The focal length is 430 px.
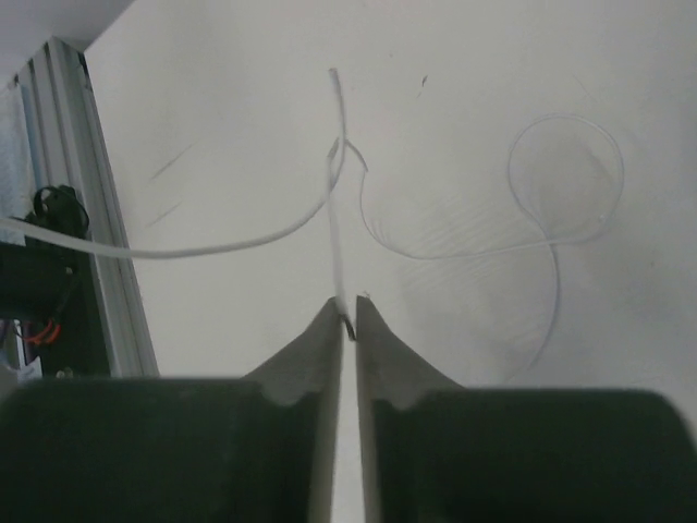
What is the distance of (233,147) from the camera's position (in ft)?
1.08

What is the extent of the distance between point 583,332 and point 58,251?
0.41m

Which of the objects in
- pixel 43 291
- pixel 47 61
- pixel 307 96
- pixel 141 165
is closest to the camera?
pixel 307 96

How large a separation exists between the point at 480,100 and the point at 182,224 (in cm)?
23.7

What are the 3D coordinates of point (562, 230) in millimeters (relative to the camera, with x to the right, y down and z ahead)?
(110, -19, 218)

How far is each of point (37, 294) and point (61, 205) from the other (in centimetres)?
9.8

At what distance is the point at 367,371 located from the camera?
8.6cm

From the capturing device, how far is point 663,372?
18.9 centimetres

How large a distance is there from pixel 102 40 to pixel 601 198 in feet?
1.63

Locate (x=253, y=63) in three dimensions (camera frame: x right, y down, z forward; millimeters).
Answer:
(-78, -163, 339)

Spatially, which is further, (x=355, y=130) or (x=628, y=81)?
(x=355, y=130)

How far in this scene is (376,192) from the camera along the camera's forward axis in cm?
26.8

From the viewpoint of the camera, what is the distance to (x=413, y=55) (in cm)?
27.6

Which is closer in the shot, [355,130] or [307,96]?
[355,130]

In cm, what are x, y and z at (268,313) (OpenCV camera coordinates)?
(-5.5, 3.1, 28.5)

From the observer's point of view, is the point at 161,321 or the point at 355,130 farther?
the point at 161,321

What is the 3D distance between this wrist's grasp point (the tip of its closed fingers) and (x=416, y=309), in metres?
0.10

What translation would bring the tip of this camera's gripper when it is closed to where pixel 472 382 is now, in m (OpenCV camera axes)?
(0.065, 0.043, 0.072)

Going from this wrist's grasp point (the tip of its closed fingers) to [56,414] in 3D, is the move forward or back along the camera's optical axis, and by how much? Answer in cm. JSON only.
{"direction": "back", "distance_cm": 11.7}

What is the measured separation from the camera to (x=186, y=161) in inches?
13.78

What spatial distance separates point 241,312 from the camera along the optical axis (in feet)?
0.97

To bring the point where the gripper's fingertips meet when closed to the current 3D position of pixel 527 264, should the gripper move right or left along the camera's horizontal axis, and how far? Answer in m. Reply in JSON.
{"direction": "right", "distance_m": 0.094}

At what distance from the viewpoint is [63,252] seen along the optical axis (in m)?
0.37

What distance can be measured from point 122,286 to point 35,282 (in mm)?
64

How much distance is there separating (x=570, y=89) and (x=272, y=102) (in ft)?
0.66

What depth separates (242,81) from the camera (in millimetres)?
340

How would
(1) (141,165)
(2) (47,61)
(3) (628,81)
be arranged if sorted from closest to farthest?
(3) (628,81), (1) (141,165), (2) (47,61)
